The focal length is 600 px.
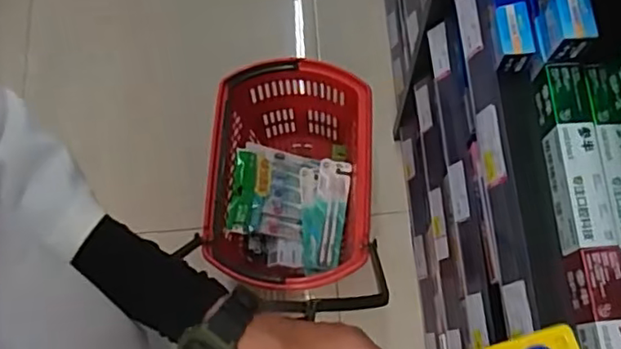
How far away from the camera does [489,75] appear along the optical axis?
793mm

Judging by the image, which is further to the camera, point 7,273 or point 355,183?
point 355,183

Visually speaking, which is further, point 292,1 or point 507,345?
point 292,1

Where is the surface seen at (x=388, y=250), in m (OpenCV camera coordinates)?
(0.194, 0.188, 1.490)

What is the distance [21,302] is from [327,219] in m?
0.98

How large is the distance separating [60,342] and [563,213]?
0.56 metres

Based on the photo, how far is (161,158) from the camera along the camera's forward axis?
213.0 centimetres

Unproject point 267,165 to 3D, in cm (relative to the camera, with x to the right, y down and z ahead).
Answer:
(-8.9, -1.9, 127.5)

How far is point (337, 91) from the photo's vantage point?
129.7cm

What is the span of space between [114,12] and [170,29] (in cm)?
16.6

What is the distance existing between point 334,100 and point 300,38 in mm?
617

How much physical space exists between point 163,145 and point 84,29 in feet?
1.47

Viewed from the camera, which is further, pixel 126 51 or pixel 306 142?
pixel 126 51

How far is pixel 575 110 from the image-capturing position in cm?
70.4

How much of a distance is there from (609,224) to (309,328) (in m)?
0.41

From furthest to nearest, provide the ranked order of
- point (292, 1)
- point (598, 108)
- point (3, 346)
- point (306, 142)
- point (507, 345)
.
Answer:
point (292, 1) > point (306, 142) > point (598, 108) > point (507, 345) > point (3, 346)

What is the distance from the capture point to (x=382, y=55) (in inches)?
71.92

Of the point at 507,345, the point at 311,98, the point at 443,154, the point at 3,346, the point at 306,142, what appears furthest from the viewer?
the point at 306,142

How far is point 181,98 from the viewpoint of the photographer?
2.04 meters

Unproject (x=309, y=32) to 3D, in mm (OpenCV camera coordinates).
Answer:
(-2, -447, 1904)

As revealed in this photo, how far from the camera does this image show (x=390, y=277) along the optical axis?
1473 millimetres

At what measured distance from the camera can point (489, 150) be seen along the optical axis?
2.450 ft

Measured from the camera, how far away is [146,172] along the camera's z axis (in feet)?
7.03
